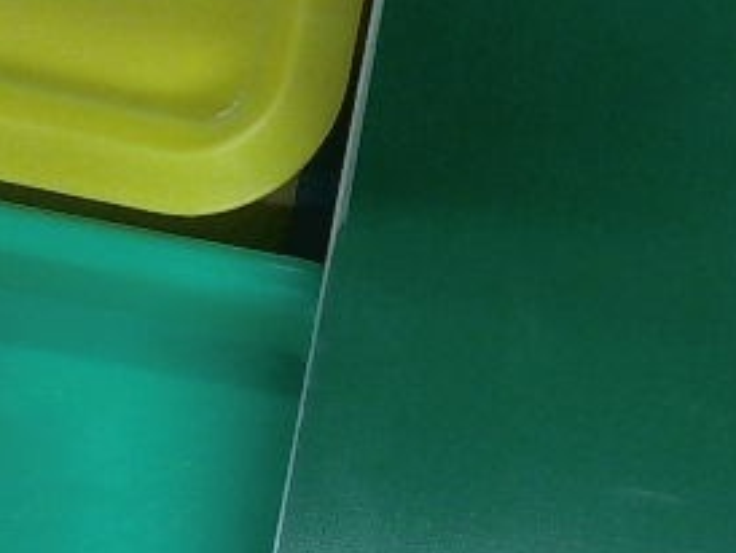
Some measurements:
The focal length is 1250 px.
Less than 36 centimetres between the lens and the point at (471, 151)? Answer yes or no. Yes
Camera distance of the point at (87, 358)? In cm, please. 31 centimetres
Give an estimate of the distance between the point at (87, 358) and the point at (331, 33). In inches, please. 4 inches
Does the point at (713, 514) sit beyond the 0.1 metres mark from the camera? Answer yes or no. Yes
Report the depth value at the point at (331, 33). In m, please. 0.28 metres
